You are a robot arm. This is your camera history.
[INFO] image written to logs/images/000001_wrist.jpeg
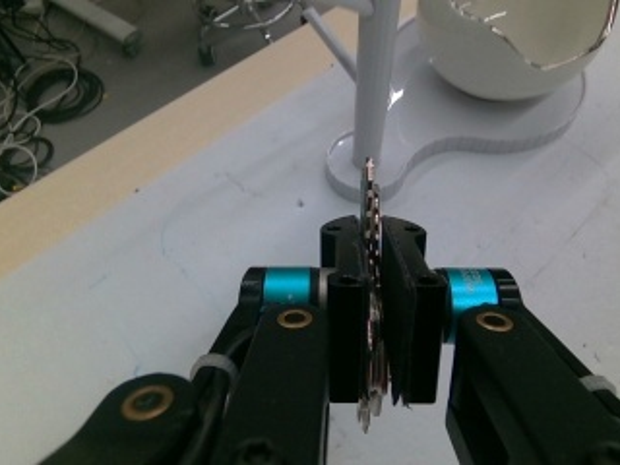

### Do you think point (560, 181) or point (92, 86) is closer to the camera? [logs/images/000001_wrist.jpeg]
Point (560, 181)

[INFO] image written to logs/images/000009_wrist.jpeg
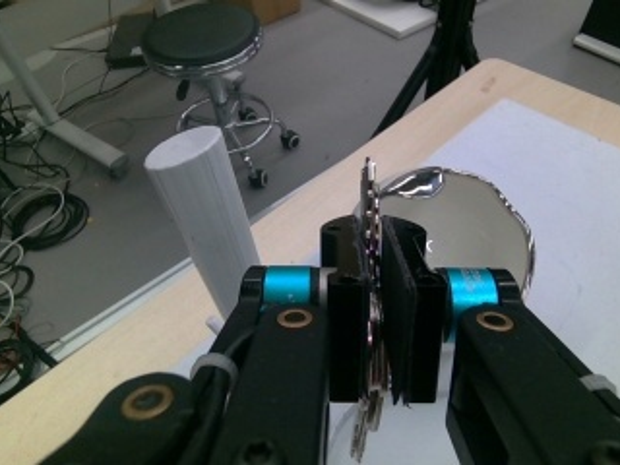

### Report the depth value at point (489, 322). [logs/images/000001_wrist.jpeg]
71 millimeters

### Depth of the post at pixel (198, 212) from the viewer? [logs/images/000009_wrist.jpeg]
109 millimeters

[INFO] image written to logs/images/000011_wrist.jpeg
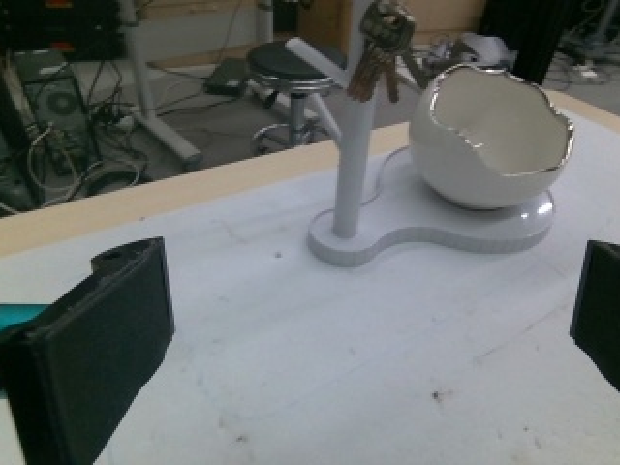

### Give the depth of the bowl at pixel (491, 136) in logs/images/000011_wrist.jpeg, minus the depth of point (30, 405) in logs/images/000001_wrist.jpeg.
148 millimeters

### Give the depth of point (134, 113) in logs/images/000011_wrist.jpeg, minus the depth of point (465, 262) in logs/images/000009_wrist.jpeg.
1460 millimeters

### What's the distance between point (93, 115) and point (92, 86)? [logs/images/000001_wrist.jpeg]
115 millimeters

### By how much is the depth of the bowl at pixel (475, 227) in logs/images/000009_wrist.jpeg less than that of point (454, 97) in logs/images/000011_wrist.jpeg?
54 millimeters

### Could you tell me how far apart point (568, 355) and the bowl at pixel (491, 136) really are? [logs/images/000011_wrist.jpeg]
213 millimeters

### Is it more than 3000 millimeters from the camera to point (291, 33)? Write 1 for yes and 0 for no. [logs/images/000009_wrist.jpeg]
0

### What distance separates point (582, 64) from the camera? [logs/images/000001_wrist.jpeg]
274 millimeters

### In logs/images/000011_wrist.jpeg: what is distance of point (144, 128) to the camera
1766 millimeters

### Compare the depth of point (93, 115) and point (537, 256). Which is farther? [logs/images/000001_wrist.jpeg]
Point (93, 115)

